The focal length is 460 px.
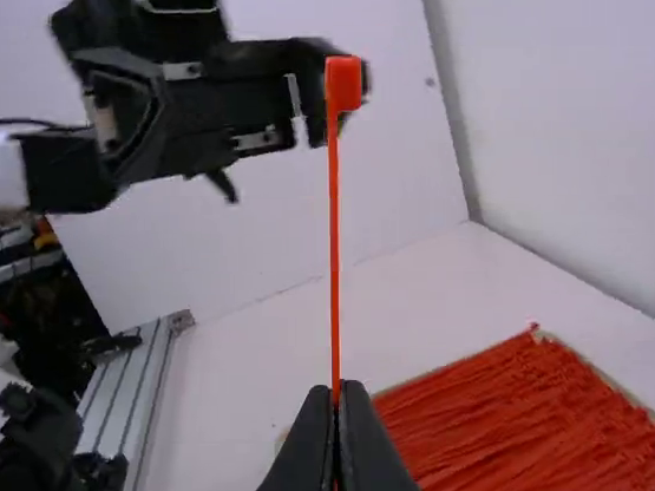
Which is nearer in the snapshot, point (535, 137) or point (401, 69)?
point (535, 137)

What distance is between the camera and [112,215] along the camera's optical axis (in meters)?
0.841

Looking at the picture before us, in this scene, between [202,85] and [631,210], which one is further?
[631,210]

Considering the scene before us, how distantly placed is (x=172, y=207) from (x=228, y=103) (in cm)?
63.0

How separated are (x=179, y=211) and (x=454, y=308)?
520 mm

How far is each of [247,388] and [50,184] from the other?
0.454m

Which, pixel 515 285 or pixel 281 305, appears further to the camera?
pixel 281 305

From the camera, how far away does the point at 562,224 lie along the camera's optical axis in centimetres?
72.4

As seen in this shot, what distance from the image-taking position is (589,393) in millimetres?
482

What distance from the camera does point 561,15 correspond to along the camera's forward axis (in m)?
0.577

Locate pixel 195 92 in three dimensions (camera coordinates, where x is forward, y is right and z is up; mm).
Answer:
(262, -75, 87)

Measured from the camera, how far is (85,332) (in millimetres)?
1798

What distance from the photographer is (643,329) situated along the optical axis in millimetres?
554

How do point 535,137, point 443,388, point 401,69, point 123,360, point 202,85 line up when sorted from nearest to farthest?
point 202,85 < point 443,388 < point 535,137 < point 123,360 < point 401,69

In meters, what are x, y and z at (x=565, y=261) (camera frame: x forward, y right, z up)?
(0.746, 0.389, -0.026)

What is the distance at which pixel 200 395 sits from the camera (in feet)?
2.311

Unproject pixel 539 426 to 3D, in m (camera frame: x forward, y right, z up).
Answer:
(0.460, 0.213, -0.182)

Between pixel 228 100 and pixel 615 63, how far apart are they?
483 millimetres

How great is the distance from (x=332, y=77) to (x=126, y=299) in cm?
91.5

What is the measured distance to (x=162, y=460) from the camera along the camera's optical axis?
0.600m

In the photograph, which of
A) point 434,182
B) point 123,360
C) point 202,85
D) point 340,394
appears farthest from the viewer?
point 434,182

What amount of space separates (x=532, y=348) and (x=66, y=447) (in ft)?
1.701

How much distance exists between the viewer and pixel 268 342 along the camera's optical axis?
78.8 cm
